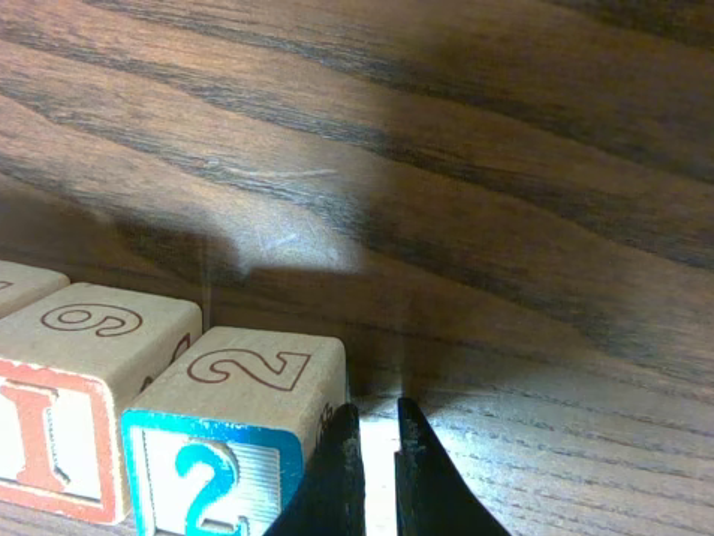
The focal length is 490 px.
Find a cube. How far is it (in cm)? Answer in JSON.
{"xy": [51, 369], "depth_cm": 7.3}
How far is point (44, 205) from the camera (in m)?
0.099
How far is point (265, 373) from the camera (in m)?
0.084
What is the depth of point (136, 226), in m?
0.097
